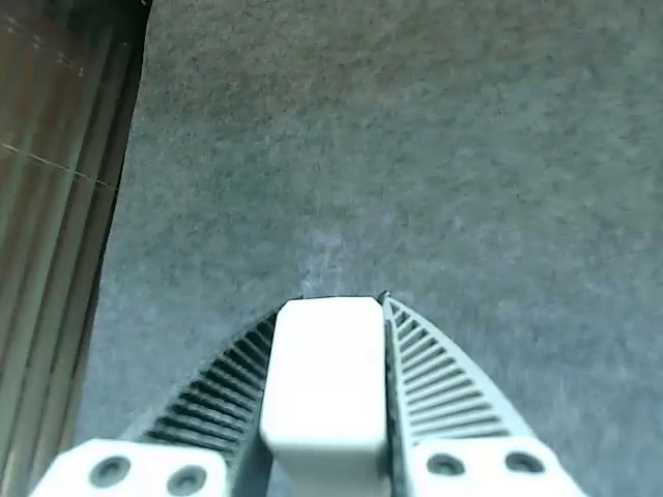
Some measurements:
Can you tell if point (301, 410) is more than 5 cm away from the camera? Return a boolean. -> True
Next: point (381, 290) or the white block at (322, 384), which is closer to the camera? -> The white block at (322, 384).
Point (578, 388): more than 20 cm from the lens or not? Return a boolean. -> True
